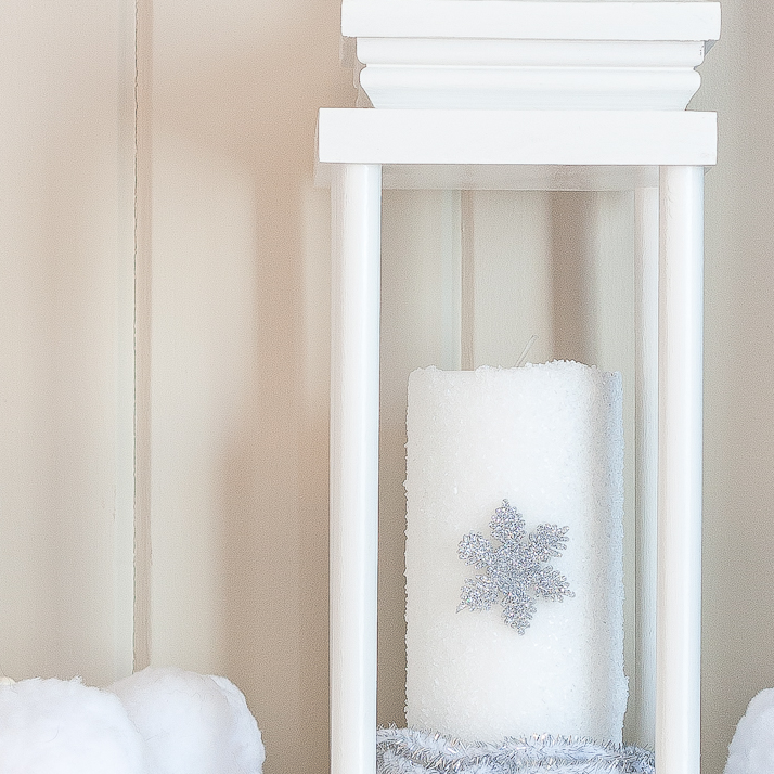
What's the z-distance of the lantern lid from the camera?
26.0 inches

If I'm looking through this camera, how far away is the white wooden lantern?
26.1 inches

Estimate the camera's range to the silver tinsel garland.
26.2 inches

Would the silver glitter snowflake be more than 40 inches from the camera in this shot?
no

